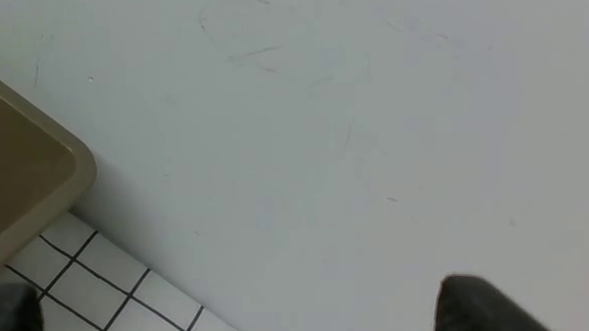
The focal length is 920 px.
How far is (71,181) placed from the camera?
1.890 feet

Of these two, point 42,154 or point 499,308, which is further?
point 42,154

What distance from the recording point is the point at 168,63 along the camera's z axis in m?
0.598

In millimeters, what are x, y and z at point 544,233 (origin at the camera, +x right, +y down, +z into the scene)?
(147, 40, 567)

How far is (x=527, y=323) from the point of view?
106mm

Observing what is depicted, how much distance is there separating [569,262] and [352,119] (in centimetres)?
15.2

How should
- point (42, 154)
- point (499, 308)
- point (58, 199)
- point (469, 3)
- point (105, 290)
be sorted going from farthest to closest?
point (105, 290) > point (42, 154) > point (58, 199) > point (469, 3) > point (499, 308)

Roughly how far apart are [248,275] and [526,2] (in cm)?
27.5

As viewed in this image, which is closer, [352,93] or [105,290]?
[352,93]

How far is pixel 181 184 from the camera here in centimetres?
64.2

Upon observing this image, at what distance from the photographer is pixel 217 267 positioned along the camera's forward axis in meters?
0.665

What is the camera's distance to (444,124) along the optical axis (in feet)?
1.817

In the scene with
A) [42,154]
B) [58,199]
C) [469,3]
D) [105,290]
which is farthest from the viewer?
[105,290]

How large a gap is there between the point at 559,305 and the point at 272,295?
19.1 centimetres

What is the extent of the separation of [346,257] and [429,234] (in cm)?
6.0

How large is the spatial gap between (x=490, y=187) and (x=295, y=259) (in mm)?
147

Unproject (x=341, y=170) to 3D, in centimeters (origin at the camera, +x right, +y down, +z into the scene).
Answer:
(3.0, 0.3, 59.3)

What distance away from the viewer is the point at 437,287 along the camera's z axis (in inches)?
24.01

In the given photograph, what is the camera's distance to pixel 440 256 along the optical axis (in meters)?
0.598

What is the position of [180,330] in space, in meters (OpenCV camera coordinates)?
(-0.081, 0.117, 0.659)

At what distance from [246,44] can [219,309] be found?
0.699 ft

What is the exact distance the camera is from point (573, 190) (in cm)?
54.8
